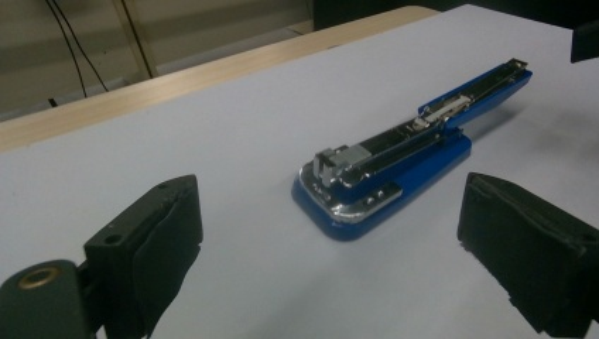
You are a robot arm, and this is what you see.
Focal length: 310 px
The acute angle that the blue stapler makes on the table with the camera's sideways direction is 30 degrees.
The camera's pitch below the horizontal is 44 degrees.
